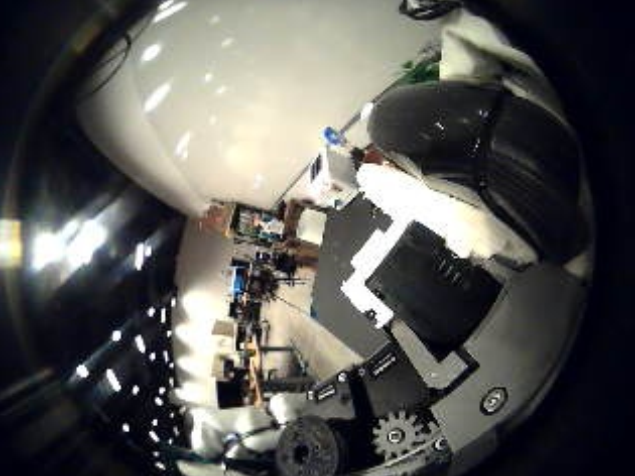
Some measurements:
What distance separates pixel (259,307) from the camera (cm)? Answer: around 539.3 cm
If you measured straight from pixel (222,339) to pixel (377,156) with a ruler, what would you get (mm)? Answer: around 7100 mm
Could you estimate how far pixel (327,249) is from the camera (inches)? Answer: around 30.9 in
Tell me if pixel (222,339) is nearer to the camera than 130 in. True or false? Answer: false
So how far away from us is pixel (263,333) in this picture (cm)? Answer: around 430.3 cm
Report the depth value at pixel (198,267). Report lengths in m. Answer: around 4.640 m
